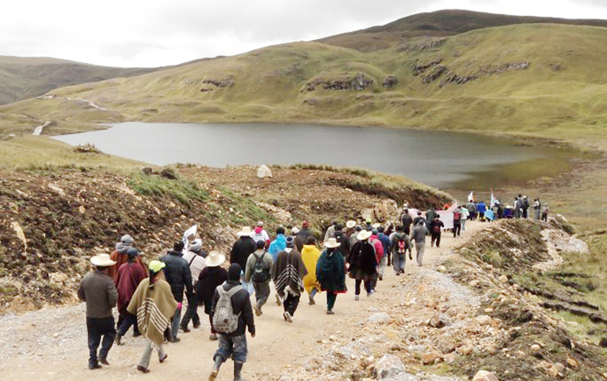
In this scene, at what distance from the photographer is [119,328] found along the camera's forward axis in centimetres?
1073

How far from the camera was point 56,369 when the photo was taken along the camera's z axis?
31.8 feet

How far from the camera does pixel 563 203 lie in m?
53.5

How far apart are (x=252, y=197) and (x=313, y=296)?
13455mm

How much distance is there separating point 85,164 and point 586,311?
22697 millimetres

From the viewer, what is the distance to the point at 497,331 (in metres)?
11.8

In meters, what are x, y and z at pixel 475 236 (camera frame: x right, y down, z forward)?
(9.03, 2.39, 26.62)

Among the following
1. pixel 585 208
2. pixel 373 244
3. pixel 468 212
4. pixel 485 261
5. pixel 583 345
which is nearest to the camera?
pixel 583 345

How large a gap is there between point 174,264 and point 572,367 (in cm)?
844

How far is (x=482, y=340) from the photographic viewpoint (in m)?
11.4

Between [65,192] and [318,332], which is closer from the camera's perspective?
[318,332]

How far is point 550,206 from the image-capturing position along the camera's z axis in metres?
52.3

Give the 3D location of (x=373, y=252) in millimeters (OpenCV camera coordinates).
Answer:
(2075, 1820, 14992)

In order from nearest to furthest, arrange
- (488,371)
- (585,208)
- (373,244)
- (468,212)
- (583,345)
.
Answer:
(488,371), (583,345), (373,244), (468,212), (585,208)

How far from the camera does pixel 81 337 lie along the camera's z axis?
451 inches

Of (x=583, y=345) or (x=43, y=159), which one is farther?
(x=43, y=159)

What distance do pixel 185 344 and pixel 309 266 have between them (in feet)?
13.5

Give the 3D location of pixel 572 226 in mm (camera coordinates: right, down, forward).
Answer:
(21072, 2814, 39656)

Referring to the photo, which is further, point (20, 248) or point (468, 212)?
point (468, 212)

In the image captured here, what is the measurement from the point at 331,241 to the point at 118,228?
812cm

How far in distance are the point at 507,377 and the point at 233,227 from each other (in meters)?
14.6

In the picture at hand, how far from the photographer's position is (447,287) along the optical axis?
1644 cm

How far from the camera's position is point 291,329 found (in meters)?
12.4
